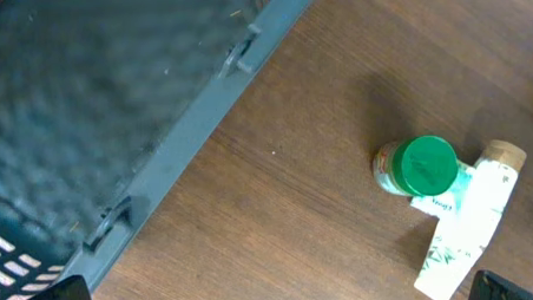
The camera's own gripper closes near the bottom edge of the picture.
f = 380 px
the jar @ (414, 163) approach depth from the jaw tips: 29.2 cm
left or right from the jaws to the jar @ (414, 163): right
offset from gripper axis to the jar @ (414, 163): 13.9 cm to the right and 11.1 cm down
